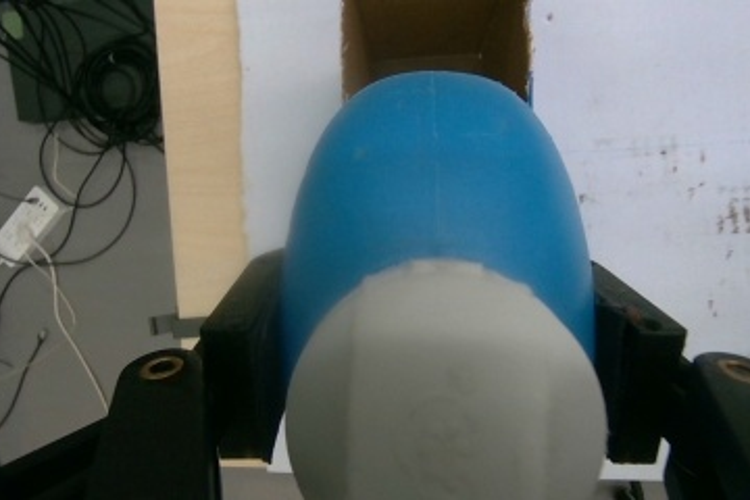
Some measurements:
Is the width of the power adapter located at [23, 221] above 20 centimetres?
no
Hey, which is nearer the camera, the power adapter located at [23, 221] or the bottle located at [438, 198]?
the bottle
How far is the white cap located at [444, 390] from the bottle located at [438, 198] in centimetres?
2.7 centimetres
